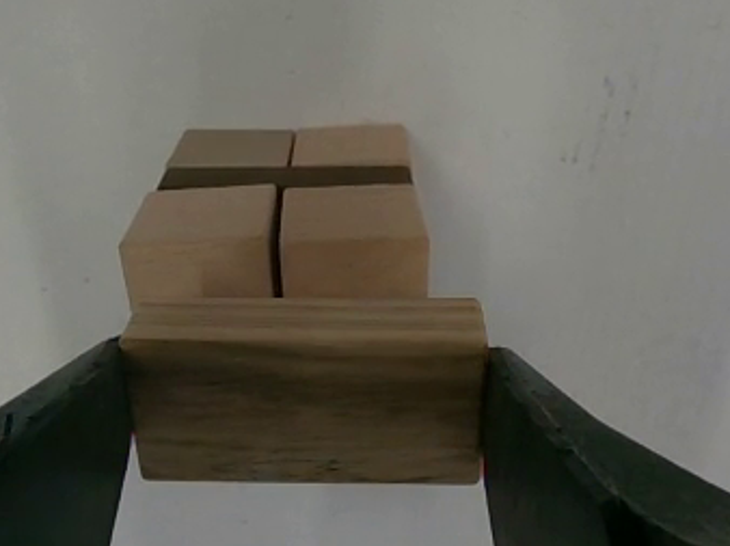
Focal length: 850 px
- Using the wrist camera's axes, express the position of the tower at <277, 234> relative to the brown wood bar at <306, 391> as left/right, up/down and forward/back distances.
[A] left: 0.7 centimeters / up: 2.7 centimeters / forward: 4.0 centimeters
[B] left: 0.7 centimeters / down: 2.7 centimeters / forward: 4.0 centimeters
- A
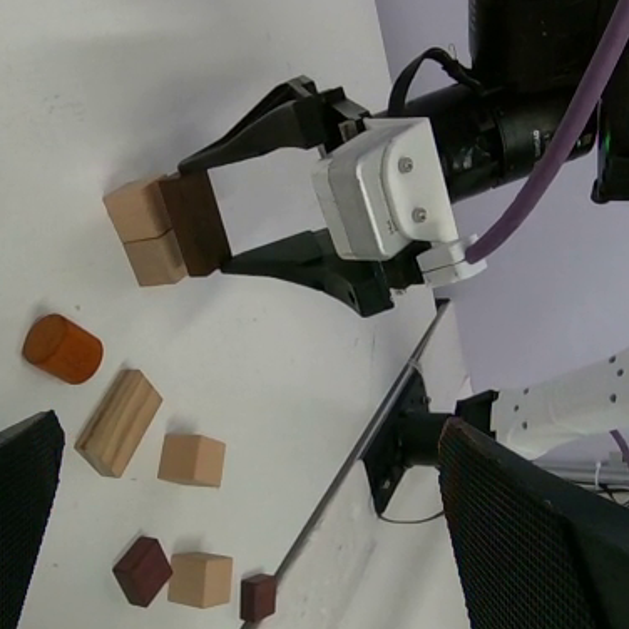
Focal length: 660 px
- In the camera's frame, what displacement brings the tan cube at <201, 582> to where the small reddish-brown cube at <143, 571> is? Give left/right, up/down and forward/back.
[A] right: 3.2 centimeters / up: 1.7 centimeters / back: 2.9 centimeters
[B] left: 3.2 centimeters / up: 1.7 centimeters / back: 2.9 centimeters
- B
